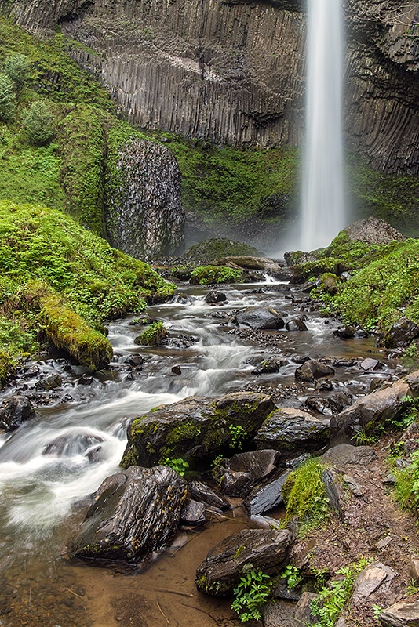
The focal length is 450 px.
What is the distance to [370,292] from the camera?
36.6 feet

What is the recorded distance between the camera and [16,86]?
26406 millimetres

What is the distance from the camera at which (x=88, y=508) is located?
4590 mm

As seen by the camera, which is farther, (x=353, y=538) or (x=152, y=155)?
(x=152, y=155)

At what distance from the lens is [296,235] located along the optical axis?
101 ft

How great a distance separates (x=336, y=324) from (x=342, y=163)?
83.2 feet

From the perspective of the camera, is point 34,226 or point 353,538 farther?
point 34,226

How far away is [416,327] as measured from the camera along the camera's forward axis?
28.5ft

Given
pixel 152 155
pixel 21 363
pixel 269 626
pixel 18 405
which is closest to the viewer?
pixel 269 626

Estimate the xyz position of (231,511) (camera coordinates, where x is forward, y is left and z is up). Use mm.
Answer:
(4371, -209, -1922)

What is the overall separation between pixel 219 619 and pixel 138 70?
119ft

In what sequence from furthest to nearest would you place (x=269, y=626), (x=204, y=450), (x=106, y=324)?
(x=106, y=324) > (x=204, y=450) > (x=269, y=626)

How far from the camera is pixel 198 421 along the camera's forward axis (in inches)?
204

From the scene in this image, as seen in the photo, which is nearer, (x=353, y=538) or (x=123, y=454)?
(x=353, y=538)

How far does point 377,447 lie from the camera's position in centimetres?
438

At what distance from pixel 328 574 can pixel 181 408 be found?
2745 millimetres

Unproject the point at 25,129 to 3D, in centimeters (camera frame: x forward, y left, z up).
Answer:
(2348, 959, 959)

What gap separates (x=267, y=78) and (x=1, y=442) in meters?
35.6

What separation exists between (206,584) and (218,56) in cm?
3802

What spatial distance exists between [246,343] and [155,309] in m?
4.42

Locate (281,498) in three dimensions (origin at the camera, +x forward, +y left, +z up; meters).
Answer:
(4.32, -0.69, -1.78)

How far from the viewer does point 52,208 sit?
1988 cm

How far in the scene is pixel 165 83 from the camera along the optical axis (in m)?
33.1
